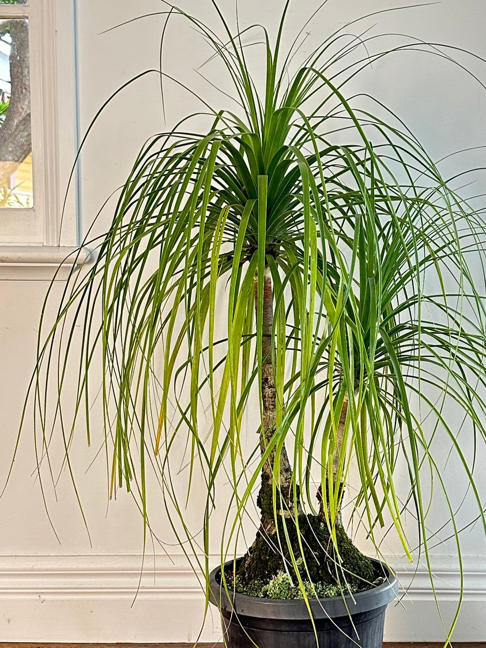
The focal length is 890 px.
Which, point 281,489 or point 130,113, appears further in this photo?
point 130,113

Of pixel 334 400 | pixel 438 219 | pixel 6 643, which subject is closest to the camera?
pixel 334 400

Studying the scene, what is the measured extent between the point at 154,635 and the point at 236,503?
0.34 m

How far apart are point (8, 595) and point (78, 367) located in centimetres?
54

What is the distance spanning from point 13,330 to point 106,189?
0.38 m

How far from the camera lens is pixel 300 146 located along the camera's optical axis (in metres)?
1.30

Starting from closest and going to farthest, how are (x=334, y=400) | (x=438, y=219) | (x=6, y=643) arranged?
(x=334, y=400), (x=438, y=219), (x=6, y=643)

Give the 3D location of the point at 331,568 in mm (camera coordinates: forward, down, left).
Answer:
(1479, 405, -147)

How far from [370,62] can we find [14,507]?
1269 mm

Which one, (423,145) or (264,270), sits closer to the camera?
(264,270)

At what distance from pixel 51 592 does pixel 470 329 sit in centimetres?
111

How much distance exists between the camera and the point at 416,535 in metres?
2.00

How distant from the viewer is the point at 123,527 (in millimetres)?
2049

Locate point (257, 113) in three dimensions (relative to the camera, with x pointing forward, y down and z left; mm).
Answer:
(1412, -334, -24)

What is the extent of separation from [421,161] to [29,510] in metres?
1.21

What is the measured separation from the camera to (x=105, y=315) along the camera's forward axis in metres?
1.42

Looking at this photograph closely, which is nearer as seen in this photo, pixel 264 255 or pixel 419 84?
pixel 264 255

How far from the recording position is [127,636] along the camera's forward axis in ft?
6.69

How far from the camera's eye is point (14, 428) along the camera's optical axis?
2.06 meters

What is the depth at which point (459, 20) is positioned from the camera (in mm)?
1894

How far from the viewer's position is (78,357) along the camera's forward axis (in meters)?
2.03

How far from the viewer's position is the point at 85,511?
2057 millimetres

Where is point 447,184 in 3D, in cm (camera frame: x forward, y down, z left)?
(191, -31, -44)
